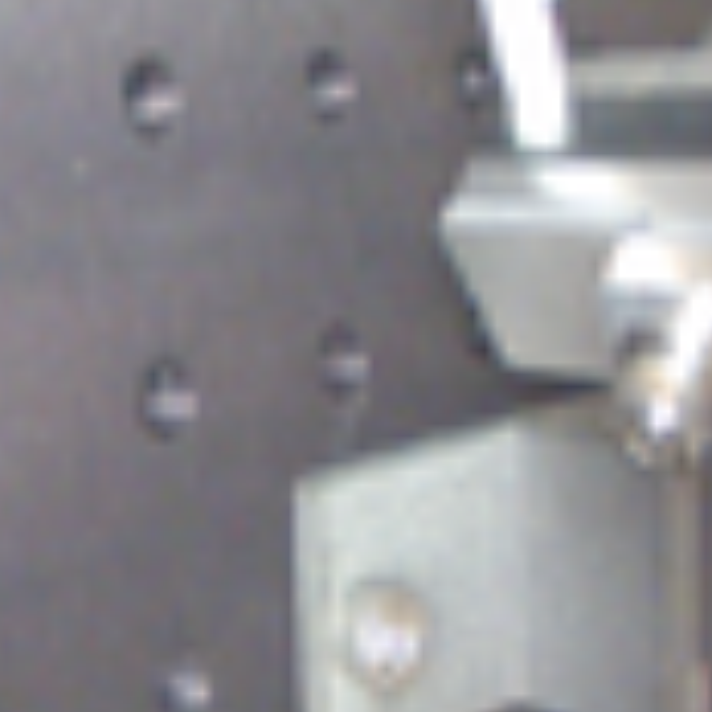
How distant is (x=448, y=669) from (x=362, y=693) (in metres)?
0.016

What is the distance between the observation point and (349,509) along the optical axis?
0.156 m

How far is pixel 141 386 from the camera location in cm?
14.5

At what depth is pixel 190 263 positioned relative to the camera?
0.466ft

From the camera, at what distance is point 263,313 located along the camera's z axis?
0.149 m

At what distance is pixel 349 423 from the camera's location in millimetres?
159

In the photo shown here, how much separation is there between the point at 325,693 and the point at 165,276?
0.144 ft

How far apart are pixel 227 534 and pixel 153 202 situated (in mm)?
30

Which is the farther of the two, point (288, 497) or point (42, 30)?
point (288, 497)

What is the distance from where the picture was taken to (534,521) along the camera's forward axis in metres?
0.173

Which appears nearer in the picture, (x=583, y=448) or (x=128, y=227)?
(x=128, y=227)

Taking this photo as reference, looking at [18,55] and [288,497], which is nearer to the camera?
[18,55]

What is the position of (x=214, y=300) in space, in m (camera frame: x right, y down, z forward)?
(-0.016, -0.005, 0.144)

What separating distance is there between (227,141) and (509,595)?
0.064 metres

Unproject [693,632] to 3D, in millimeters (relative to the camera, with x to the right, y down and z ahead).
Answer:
(44, 27, 162)

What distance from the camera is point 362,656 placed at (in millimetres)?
154

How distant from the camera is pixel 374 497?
0.519 feet

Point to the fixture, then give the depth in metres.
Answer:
[484, 619], 0.173 metres
